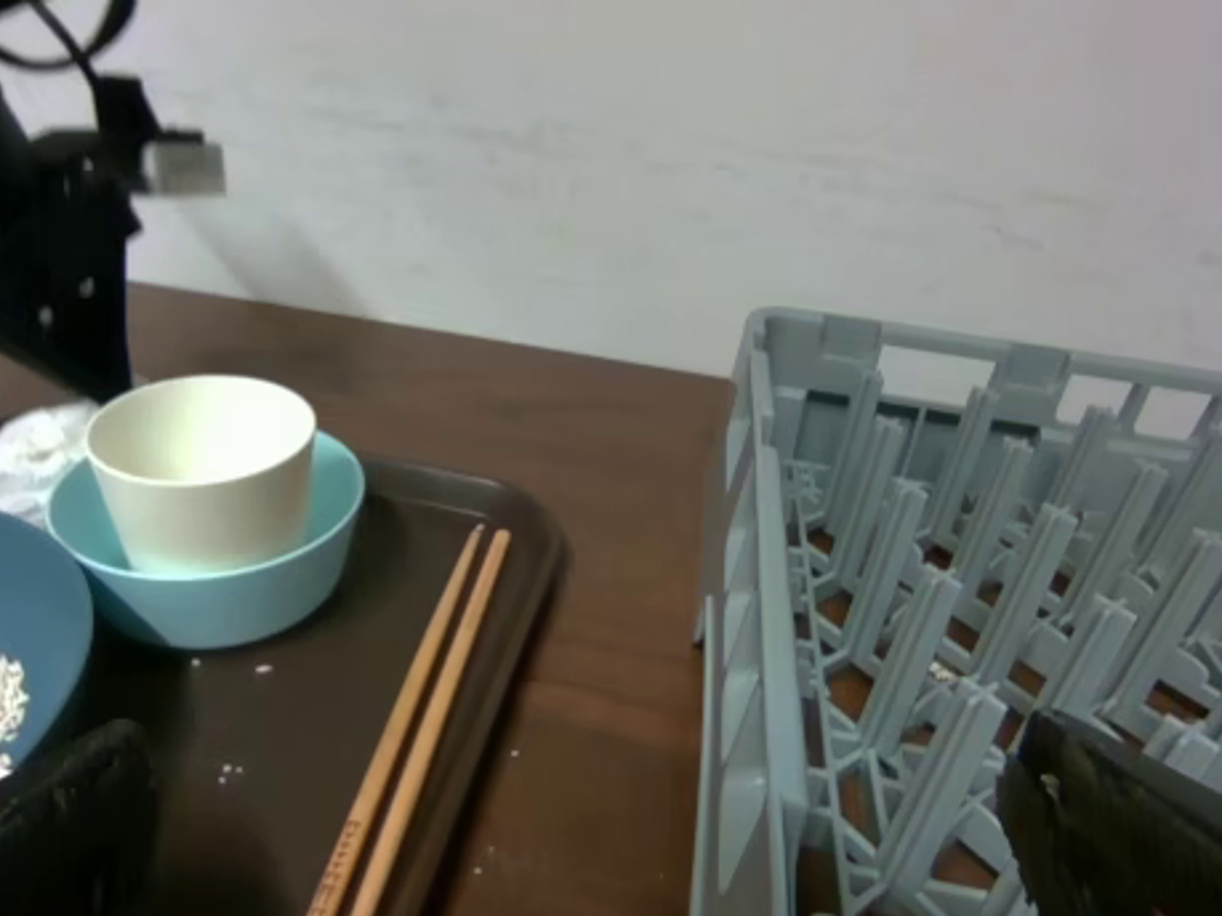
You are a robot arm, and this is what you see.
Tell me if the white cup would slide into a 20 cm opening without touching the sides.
Yes.
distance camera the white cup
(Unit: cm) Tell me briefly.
Somewhere near 32.9 cm.
